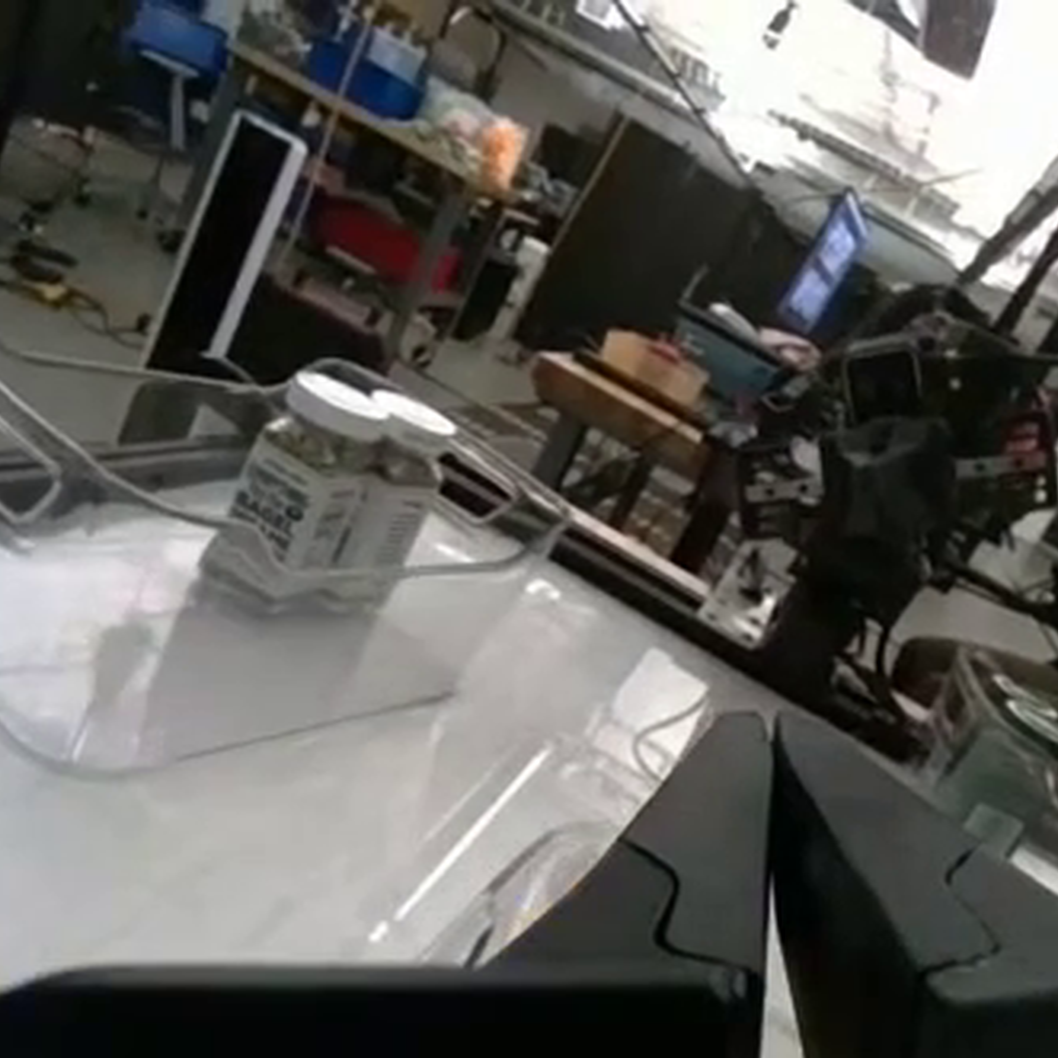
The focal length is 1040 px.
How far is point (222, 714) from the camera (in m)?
0.413
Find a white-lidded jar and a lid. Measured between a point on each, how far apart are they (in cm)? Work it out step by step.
White-lidded jar: at (302, 490), depth ≈ 48.1 cm
Lid: at (330, 404), depth ≈ 48.5 cm
Gap in the image plane ≈ 4.3 cm
Depth gap = 48.5 - 48.1 = 0.4 cm
Distance = sqrt(gap in the image plane^2 + depth gap^2) = sqrt(4.3^2 + 0.4^2) = 4.3 cm
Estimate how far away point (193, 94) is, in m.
4.411
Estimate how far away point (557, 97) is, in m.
4.383
